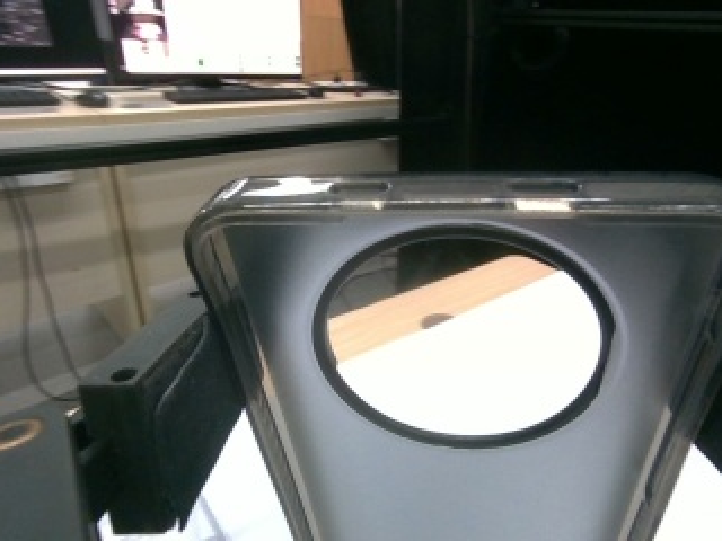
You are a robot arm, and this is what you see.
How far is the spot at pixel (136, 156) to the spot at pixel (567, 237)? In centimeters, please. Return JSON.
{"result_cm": 104.9}
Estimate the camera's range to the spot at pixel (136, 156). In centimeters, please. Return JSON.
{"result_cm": 98.2}
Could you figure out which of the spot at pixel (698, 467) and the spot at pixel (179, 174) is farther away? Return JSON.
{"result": "spot at pixel (179, 174)"}
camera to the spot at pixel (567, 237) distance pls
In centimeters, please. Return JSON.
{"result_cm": 6.3}
